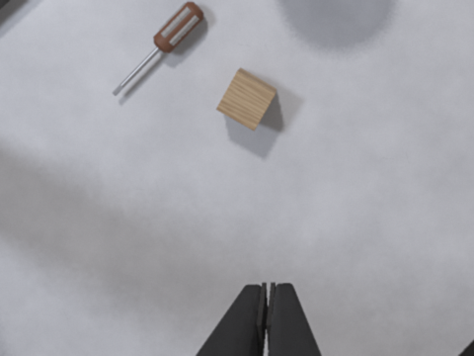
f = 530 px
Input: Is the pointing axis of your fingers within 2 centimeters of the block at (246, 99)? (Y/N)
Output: N
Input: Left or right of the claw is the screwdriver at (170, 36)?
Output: left
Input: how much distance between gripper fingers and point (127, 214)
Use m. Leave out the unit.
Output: 0.352
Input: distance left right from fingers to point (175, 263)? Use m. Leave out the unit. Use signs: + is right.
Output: -0.104
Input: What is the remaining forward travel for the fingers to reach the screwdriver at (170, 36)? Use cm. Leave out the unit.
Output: 29.3
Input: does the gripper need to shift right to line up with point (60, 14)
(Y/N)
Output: N
